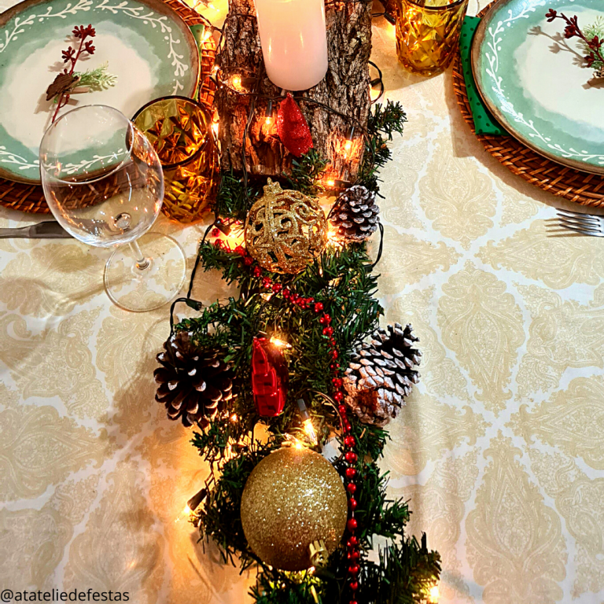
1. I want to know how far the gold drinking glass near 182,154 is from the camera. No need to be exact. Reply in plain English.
59 cm.
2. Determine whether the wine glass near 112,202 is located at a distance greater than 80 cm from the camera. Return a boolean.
False
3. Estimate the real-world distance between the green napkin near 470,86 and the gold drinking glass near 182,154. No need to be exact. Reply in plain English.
Looks like 27 cm.
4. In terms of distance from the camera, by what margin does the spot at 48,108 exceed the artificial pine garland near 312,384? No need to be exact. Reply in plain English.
About 12 cm.
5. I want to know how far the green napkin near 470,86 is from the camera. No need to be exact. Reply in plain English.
Roughly 62 cm.
